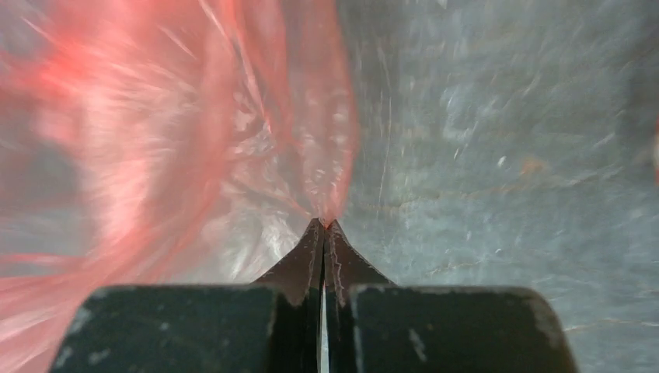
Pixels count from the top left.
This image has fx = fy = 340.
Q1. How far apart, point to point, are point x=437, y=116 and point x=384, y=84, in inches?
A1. 2 inches

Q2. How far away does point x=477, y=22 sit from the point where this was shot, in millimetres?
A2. 236 millimetres

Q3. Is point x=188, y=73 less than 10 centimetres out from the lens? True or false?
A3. False

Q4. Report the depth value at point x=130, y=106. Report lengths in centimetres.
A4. 28 centimetres

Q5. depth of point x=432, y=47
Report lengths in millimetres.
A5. 242 millimetres

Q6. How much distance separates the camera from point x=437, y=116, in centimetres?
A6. 25 centimetres

